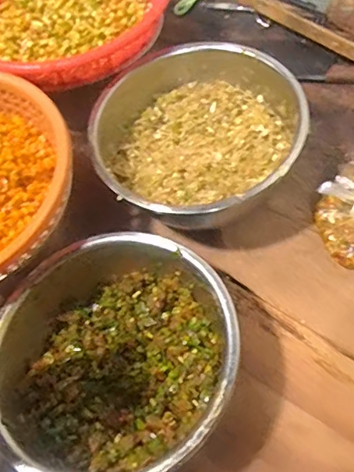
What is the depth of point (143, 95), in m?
0.601
